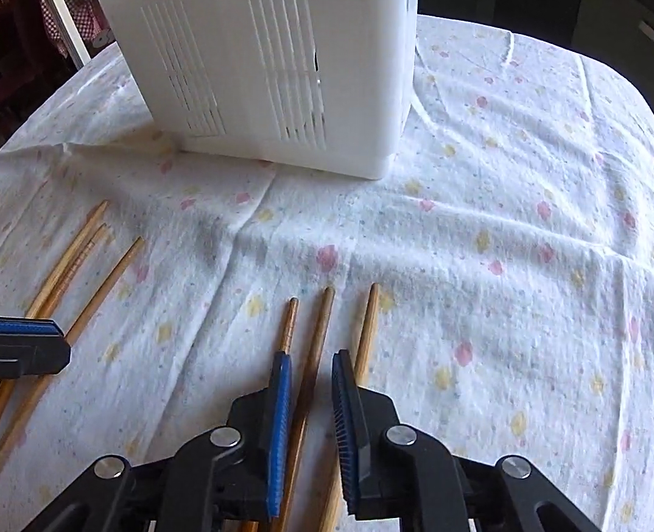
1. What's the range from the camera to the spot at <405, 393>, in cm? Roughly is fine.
13 centimetres
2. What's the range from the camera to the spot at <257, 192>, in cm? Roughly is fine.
18 centimetres
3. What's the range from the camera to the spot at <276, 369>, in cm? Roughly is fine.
11 centimetres
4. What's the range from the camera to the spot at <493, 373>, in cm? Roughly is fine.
13 centimetres
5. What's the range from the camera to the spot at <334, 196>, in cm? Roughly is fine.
18 centimetres
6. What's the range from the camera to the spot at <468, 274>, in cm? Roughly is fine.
15 centimetres
